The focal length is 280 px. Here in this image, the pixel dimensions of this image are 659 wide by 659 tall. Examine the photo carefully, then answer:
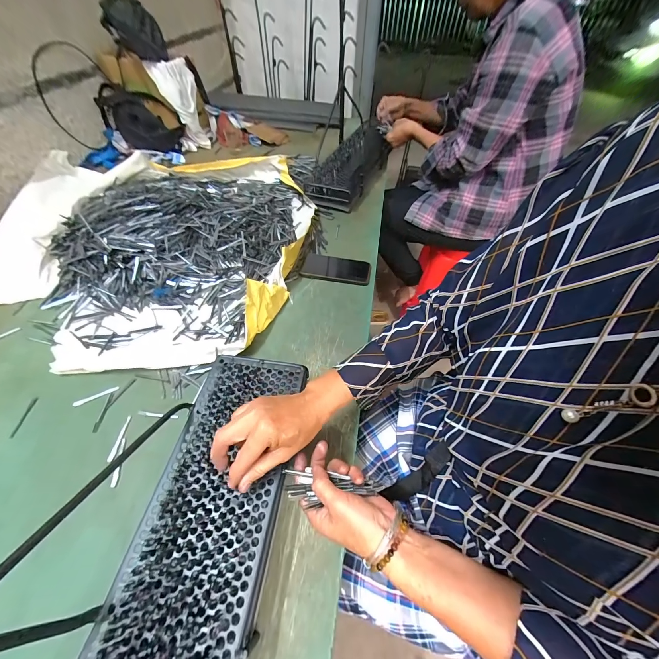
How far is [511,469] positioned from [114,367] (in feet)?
1.984

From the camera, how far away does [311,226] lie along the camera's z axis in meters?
0.780

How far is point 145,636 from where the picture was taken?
0.257m

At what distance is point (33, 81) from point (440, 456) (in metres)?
1.525

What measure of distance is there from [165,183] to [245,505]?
2.713 feet

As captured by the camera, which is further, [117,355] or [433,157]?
[433,157]

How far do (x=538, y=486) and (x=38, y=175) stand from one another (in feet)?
4.545

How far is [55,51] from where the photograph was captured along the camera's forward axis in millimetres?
915

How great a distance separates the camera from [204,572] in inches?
11.19

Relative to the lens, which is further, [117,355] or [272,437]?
[117,355]

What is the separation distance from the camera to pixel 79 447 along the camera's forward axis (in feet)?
1.420

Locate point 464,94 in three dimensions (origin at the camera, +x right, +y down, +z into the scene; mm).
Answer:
(483, -840, 990)

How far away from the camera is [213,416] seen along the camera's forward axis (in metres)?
0.385

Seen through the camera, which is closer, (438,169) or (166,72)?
(438,169)

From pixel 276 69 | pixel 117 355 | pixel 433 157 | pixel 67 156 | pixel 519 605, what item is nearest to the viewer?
pixel 519 605

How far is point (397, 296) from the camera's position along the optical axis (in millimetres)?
1273

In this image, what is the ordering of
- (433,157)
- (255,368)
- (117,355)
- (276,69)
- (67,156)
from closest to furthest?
(255,368) < (117,355) < (433,157) < (67,156) < (276,69)

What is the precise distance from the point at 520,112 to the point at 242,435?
89.8 cm

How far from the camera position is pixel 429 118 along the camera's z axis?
105.5cm

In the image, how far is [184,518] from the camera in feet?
1.017

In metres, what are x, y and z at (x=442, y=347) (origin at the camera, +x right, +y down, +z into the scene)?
(0.151, 0.024, 0.373)

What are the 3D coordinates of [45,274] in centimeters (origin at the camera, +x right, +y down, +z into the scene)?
(-65.7, -12.7, 64.1)

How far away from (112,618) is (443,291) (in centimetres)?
48.6
